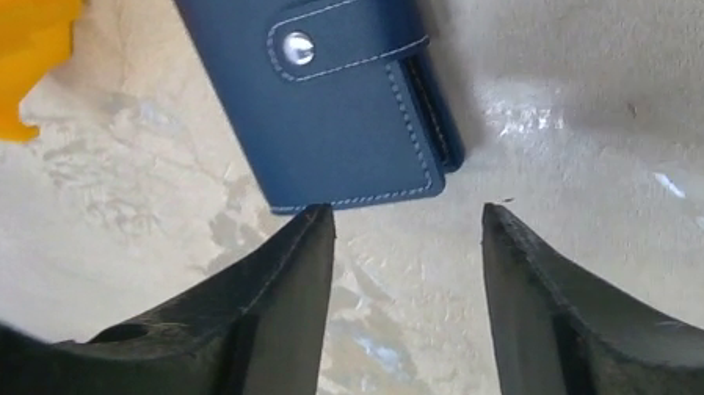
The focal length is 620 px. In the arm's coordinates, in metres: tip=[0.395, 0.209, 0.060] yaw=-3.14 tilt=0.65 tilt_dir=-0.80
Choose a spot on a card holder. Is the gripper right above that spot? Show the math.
Card holder: at (298, 13)
Spot straight below the gripper: (470, 155)
Gap right in the picture ≈ -0.044 m
Gap up in the picture ≈ 0.041 m
Picture right, in the arm's axes = (cos(yaw), sin(yaw)) = (cos(-3.14), sin(-3.14)) = (-1.000, -0.002)
Picture up, in the arm's axes = (-sin(yaw), cos(yaw)) = (0.002, -1.000)
Move = gap right × picture right + gap up × picture up = -0.044 × (-1.000, -0.002) + 0.041 × (0.002, -1.000) = (0.044, -0.041) m
New position = tip + move = (0.395, 0.209) + (0.044, -0.041) = (0.439, 0.168) m
Distance to move = √(0.044² + (-0.041)²) = 0.060 m
Lined up (within 0.02 m)? 0.060 ≥ 0.02, so no
